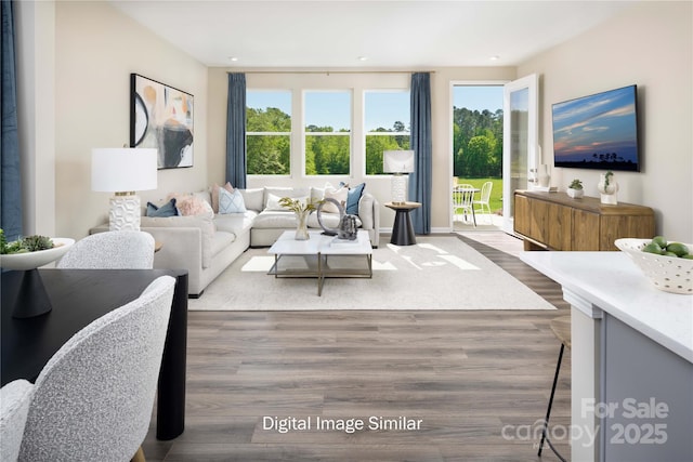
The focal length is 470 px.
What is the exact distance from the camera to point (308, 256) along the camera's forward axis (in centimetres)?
574

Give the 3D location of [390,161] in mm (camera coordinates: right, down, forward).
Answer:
(636, -1005, 6887)

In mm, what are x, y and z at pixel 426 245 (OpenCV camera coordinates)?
(1125, 199, 6711)

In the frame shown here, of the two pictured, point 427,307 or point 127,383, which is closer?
point 127,383

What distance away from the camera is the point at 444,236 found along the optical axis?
295 inches

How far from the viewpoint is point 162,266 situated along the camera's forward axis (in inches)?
156

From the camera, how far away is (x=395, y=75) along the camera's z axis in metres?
7.57

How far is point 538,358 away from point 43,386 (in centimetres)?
255

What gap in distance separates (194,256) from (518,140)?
17.3ft

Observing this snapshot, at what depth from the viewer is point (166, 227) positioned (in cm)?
405

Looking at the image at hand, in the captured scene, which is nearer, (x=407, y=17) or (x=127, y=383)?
(x=127, y=383)

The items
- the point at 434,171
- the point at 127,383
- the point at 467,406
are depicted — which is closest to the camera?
the point at 127,383

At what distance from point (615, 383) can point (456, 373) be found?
1379mm

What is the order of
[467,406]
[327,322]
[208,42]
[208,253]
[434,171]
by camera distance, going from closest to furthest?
[467,406]
[327,322]
[208,253]
[208,42]
[434,171]

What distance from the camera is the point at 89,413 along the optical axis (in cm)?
100

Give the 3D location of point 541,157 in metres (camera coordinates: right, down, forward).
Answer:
(2.75, -1.03, 6.67)

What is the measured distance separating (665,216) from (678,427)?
151 inches

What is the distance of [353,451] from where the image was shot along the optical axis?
6.15 ft

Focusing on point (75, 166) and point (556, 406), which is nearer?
point (556, 406)

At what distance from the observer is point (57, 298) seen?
1.54 meters

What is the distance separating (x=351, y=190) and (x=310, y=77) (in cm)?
210

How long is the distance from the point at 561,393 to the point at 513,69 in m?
6.38

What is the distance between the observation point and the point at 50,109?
3.25m
